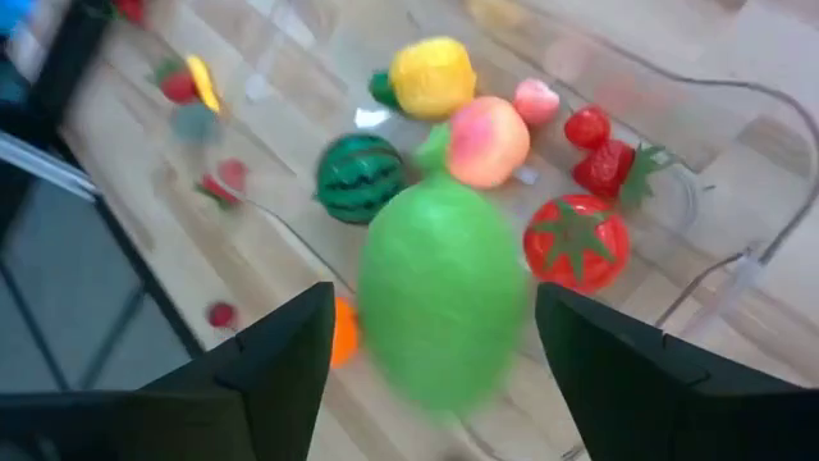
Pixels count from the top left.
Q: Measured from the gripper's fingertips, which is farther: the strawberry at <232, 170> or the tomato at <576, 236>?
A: the strawberry
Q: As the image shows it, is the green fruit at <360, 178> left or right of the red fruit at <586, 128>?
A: left
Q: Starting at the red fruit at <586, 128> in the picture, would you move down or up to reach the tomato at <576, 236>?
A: down
